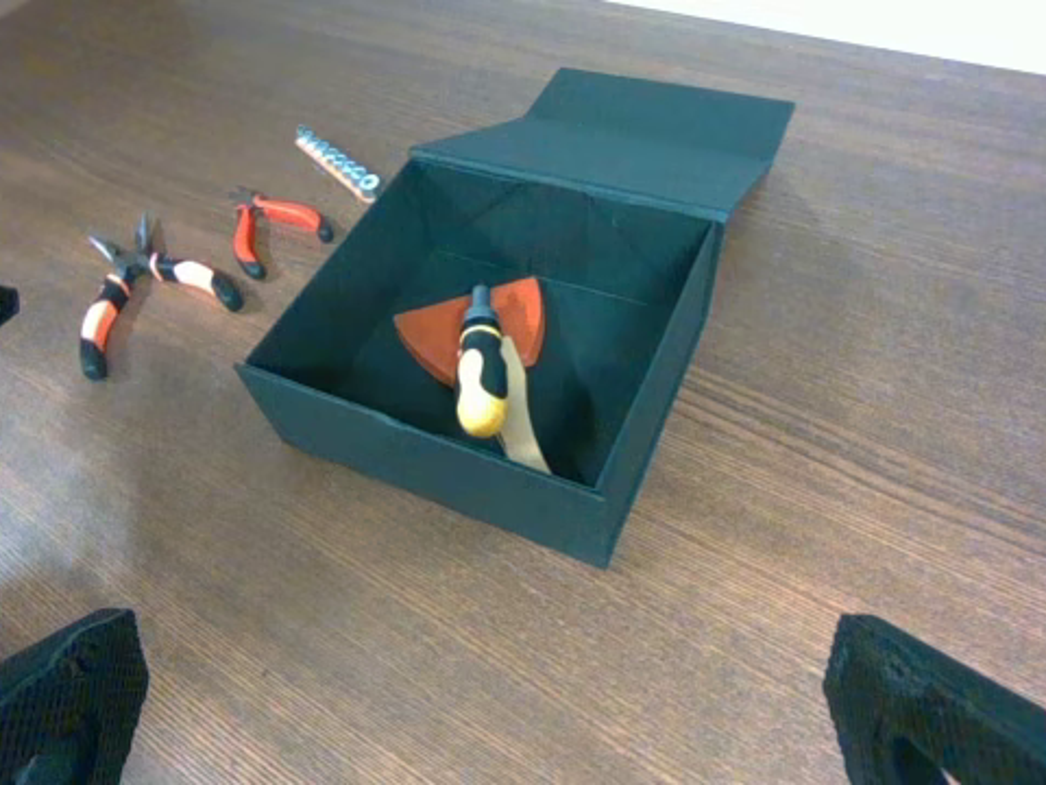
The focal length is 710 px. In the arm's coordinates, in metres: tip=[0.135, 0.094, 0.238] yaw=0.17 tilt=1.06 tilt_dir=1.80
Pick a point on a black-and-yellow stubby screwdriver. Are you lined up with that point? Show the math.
Black-and-yellow stubby screwdriver: at (482, 378)
Where the gripper would land if lowered vertically: below the picture
Gap right in the picture: about -0.026 m
Gap up in the picture: about 0.199 m
Picture right, in the arm's axes = (cos(yaw), sin(yaw)) = (cos(0.17), sin(0.17)) = (0.986, 0.169)
Picture up, in the arm's axes = (-sin(yaw), cos(yaw)) = (-0.169, 0.986)
Move = gap right * picture right + gap up * picture up = -0.026 * (0.986, 0.169) + 0.199 * (-0.169, 0.986) = (-0.059, 0.192) m
Goal = tip + move = (0.135, 0.094) + (-0.059, 0.192) = (0.076, 0.286) m
Length of the move = sqrt((-0.059)^2 + 0.192^2) = 0.201 m
Lined up (within 0.02 m)? 0.201 >= 0.02, so no
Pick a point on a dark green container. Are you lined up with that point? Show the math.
Dark green container: at (580, 197)
Where the gripper would land if lowered vertically: below the picture
Gap right in the picture: about 0.035 m
Gap up in the picture: about 0.305 m
Picture right, in the arm's axes = (cos(yaw), sin(yaw)) = (cos(0.17), sin(0.17)) = (0.986, 0.169)
Picture up, in the arm's axes = (-sin(yaw), cos(yaw)) = (-0.169, 0.986)
Move = gap right * picture right + gap up * picture up = 0.035 * (0.986, 0.169) + 0.305 * (-0.169, 0.986) = (-0.017, 0.307) m
Goal = tip + move = (0.135, 0.094) + (-0.017, 0.307) = (0.118, 0.401) m
Length of the move = sqrt((-0.017)^2 + 0.307^2) = 0.307 m
Lined up (within 0.02 m)? 0.307 >= 0.02, so no
